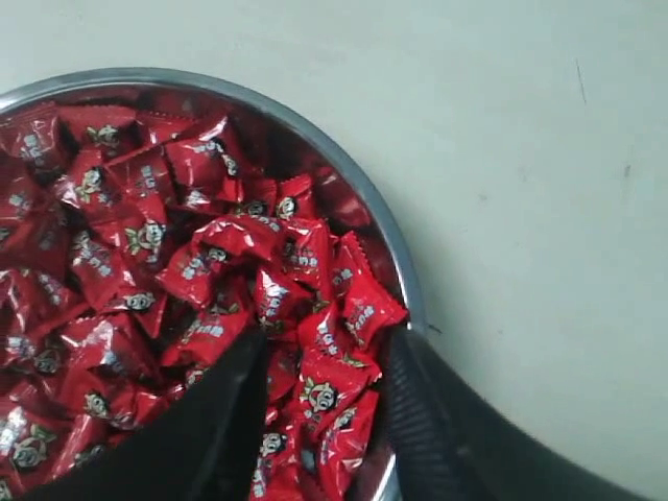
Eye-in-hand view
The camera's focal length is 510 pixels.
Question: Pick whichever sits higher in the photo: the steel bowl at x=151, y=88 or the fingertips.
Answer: the steel bowl at x=151, y=88

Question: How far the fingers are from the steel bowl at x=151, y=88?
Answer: 157 mm

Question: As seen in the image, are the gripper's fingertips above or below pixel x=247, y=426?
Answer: above

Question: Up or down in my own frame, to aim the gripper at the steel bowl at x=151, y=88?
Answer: up

